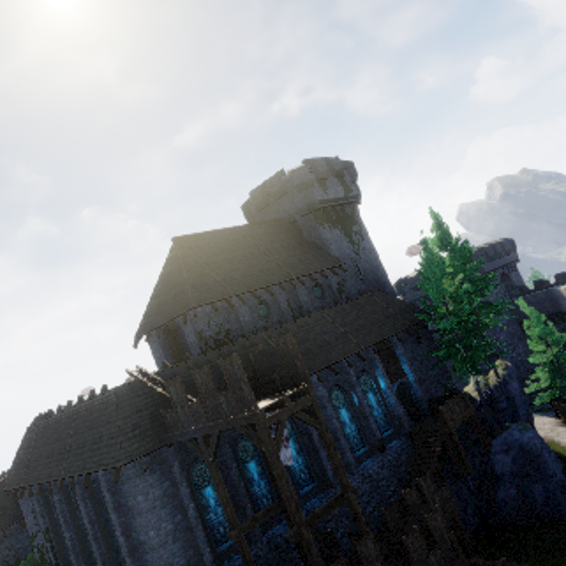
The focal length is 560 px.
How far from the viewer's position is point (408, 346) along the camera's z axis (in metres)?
41.8

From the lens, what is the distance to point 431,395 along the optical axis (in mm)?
41561

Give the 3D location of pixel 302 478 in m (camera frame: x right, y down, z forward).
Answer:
(0.78, 10.34, 31.08)

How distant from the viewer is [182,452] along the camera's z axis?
26.5 metres

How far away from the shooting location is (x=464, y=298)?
133ft

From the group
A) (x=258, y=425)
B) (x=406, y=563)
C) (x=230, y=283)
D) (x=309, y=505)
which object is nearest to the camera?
(x=258, y=425)

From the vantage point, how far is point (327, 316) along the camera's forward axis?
38871 mm

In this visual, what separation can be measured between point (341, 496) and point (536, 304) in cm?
5002

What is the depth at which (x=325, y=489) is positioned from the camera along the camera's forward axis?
3184 centimetres

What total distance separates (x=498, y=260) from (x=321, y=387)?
44691 millimetres

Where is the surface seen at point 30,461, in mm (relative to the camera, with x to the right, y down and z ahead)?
(-15039, 10566, 32282)

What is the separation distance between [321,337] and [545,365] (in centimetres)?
2558

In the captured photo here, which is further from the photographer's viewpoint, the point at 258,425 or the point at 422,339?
the point at 422,339

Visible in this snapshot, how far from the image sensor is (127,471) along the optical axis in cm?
2451

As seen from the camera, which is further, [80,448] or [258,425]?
[80,448]

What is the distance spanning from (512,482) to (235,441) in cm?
1879

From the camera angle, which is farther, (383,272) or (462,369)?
(383,272)

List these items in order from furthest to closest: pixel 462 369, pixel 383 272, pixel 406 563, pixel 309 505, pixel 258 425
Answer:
pixel 383 272, pixel 462 369, pixel 309 505, pixel 406 563, pixel 258 425

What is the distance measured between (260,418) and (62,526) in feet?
51.3

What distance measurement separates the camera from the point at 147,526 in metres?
24.2

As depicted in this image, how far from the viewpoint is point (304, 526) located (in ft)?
68.6

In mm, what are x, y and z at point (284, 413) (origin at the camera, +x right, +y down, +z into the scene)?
(-97, 4965, 22139)

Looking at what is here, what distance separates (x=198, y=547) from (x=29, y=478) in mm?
12606
